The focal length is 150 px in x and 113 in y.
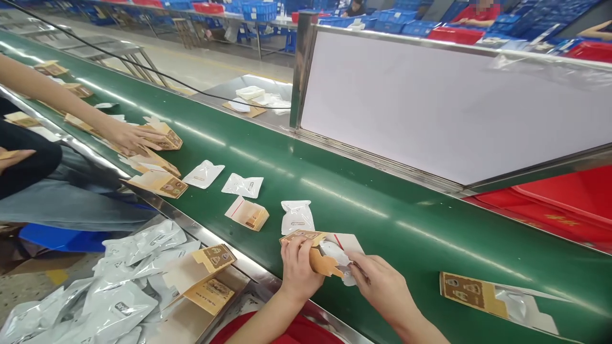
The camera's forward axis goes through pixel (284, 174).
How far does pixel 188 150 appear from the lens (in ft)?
2.450

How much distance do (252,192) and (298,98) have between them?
1.680ft

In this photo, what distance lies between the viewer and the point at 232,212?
391 millimetres

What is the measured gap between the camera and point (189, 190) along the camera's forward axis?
570 millimetres

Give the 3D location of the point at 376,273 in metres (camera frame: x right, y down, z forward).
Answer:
(0.143, 0.205, 0.235)

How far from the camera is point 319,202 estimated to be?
1.848 ft

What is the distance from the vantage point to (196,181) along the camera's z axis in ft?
1.910

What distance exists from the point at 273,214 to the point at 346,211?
0.266 meters

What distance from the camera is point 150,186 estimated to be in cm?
44.9

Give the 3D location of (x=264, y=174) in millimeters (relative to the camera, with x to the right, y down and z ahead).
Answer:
(-89, 2, 654)

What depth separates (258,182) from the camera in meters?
0.557

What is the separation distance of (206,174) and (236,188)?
0.496 ft

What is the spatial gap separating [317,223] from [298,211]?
0.308 ft

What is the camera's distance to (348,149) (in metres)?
0.700

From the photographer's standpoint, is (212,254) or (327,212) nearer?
(212,254)

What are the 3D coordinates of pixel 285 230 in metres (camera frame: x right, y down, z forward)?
(0.004, 0.233, 0.467)

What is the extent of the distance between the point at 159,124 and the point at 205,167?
0.963 feet

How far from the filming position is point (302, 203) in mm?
507

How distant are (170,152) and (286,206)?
0.662 metres
